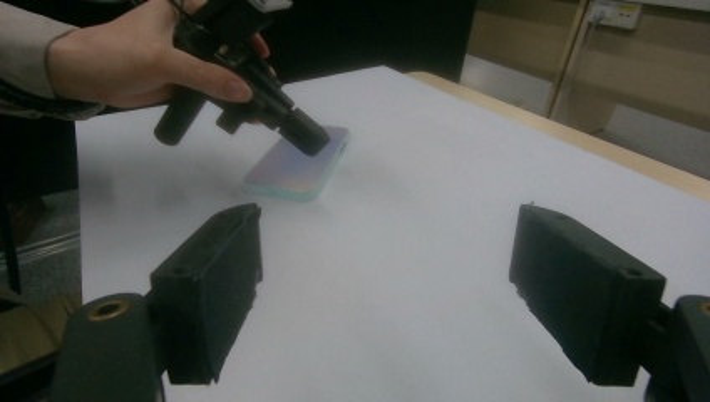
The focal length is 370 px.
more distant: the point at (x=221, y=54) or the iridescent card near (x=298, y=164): the iridescent card near (x=298, y=164)
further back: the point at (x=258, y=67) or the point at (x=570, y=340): the point at (x=258, y=67)
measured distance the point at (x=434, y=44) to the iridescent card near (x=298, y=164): 1277 mm
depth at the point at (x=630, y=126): 2029 mm
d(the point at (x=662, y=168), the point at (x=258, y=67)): 479 mm
